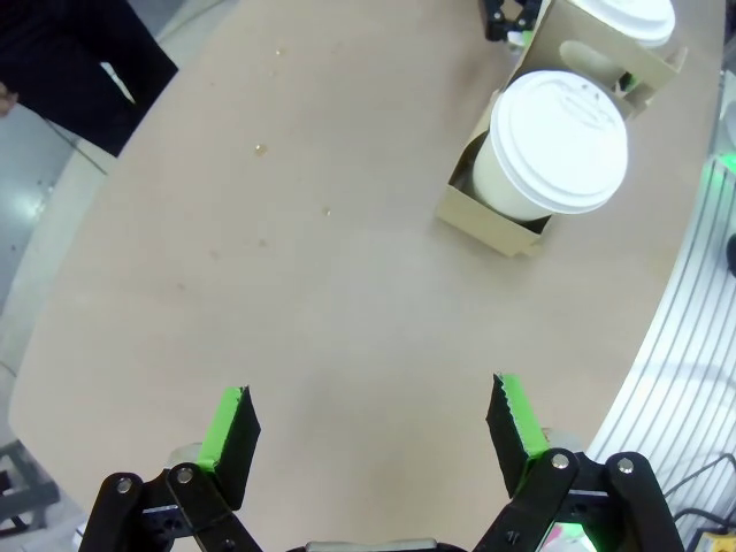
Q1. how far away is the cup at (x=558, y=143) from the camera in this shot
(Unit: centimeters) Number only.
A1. 22

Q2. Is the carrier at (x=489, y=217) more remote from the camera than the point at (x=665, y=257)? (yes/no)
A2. no

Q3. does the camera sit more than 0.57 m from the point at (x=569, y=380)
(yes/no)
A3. no

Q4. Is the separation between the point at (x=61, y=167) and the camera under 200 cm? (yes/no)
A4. yes

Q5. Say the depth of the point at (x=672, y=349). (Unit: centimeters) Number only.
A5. 49

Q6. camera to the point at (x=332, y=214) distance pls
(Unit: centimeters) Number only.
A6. 40

